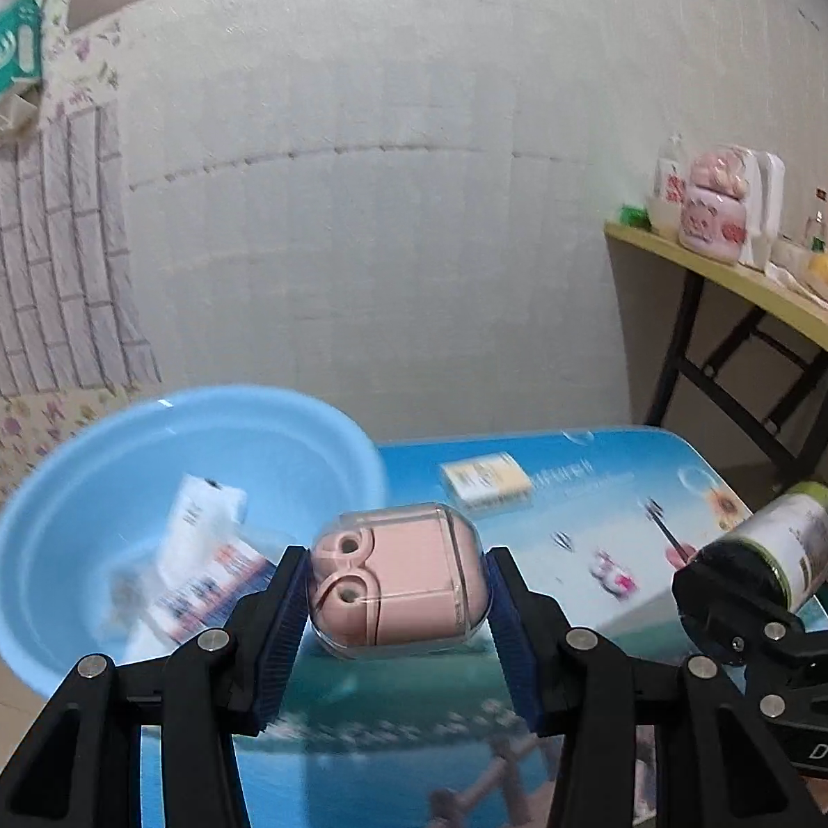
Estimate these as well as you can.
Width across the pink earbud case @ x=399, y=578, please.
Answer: Something like 4.4 centimetres.
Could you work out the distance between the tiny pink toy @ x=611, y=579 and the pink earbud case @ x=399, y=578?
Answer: Approximately 22.2 centimetres.
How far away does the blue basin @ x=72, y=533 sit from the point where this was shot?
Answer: 24.0 centimetres.
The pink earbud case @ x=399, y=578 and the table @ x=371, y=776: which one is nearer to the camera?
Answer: Looks like the pink earbud case.
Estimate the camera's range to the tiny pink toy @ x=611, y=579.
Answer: Approximately 25.7 centimetres.
